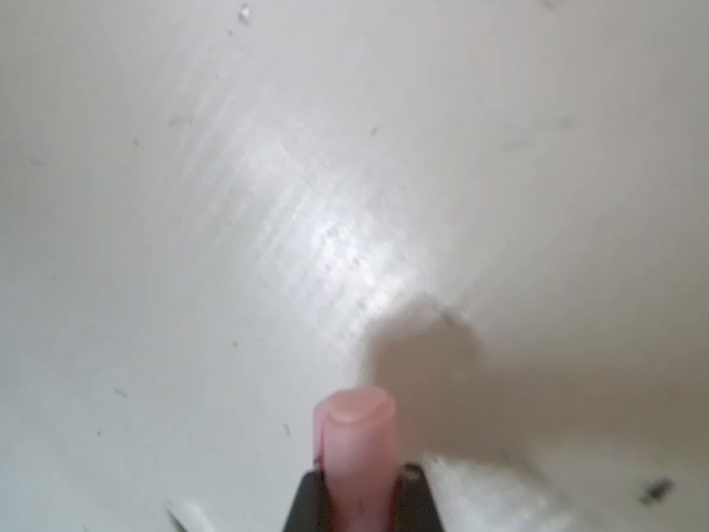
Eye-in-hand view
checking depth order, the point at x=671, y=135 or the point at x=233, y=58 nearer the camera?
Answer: The point at x=671, y=135.
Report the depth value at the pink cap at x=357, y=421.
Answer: 84 mm.
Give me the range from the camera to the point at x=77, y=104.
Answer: 110 mm.
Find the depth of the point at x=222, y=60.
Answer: 93 mm.
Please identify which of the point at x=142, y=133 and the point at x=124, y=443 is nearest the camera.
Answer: The point at x=142, y=133.
